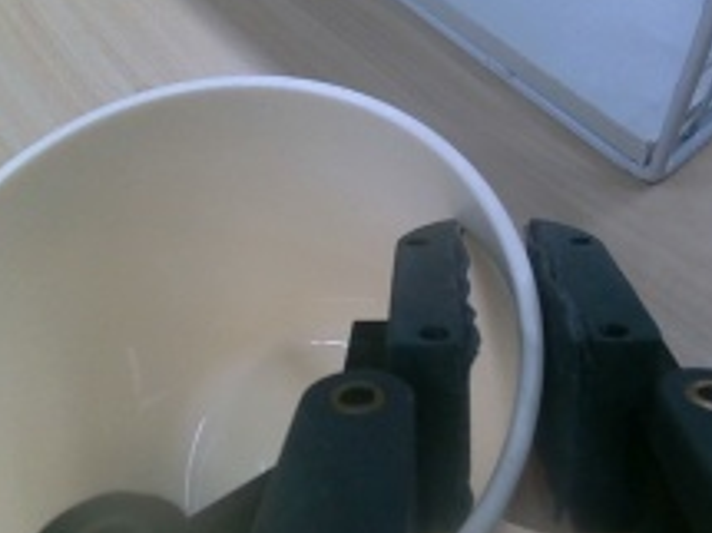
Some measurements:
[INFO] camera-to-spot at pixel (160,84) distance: 23.9 centimetres
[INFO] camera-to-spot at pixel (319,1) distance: 24.9 centimetres
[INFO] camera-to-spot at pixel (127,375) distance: 16.6 centimetres
